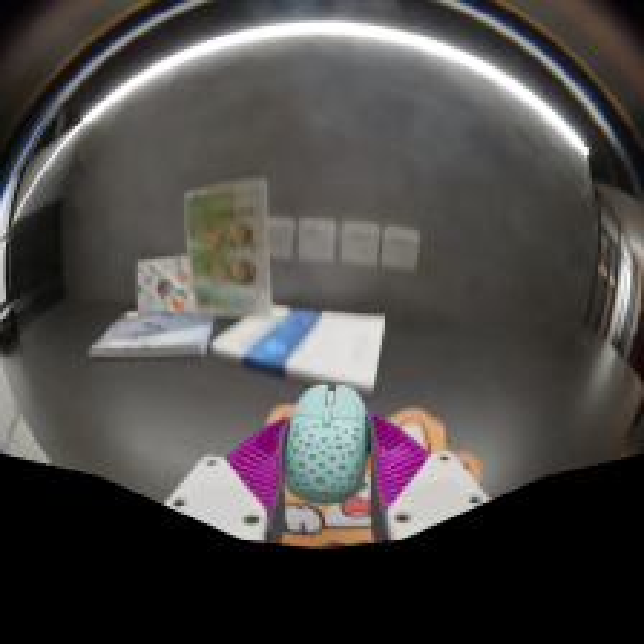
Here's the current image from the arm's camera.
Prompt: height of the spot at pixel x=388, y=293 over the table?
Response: 7.3 centimeters.

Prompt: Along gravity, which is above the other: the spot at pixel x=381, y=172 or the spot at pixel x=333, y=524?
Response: The spot at pixel x=381, y=172.

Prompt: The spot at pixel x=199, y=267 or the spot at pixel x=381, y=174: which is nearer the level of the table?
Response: The spot at pixel x=199, y=267.

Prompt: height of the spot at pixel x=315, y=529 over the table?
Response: 0.0 centimeters.

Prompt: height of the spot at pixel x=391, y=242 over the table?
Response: 20.2 centimeters.

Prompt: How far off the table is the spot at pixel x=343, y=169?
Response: 37.2 centimeters.

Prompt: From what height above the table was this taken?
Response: 25.2 centimeters.

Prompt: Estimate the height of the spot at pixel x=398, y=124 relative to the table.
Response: 52.3 centimeters.

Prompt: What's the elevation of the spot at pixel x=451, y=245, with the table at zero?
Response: 21.9 centimeters.

